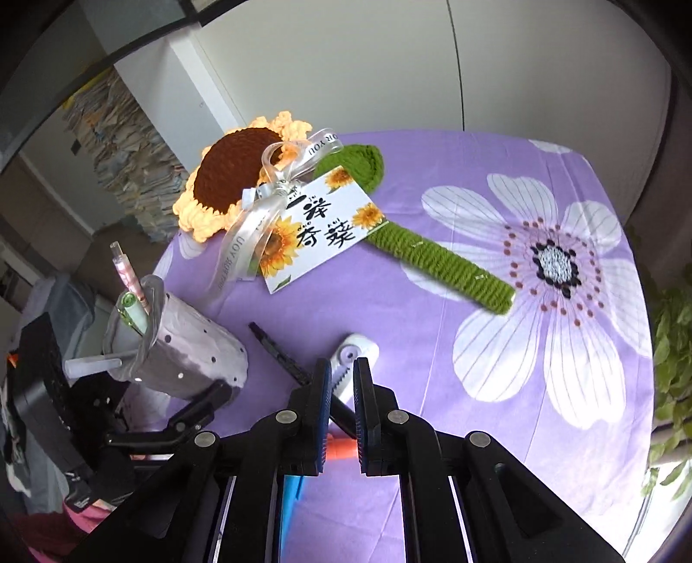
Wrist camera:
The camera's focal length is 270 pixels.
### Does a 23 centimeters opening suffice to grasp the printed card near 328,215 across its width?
yes

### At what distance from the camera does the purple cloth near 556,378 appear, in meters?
0.132 meters or so.

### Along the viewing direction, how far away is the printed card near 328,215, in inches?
I'd estimate 8.5 inches.

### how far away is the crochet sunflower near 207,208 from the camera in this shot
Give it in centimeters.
Somewhere near 27.5 centimeters.

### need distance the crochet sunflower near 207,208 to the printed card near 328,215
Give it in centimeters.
~16.4 centimeters

